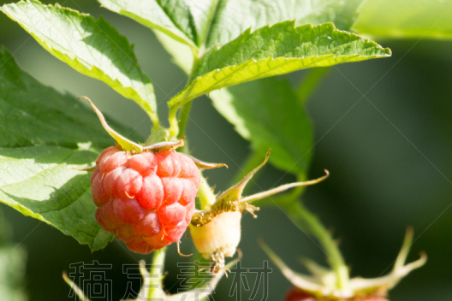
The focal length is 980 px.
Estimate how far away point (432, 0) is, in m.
0.14
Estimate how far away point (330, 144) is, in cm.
19.9
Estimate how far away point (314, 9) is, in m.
0.13
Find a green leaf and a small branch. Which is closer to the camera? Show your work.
Green leaf: at (276, 56), depth ≈ 11.9 cm
Small branch: at (320, 235), depth ≈ 14.7 cm
Comparison: 11.9 < 14.7
Closer to the camera: green leaf
